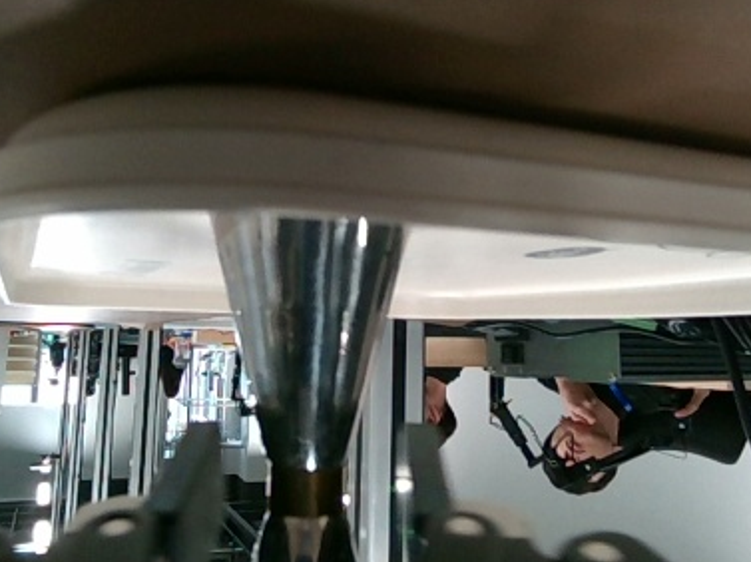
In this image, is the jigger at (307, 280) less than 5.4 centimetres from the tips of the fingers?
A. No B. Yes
A.

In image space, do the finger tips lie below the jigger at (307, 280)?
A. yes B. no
A.

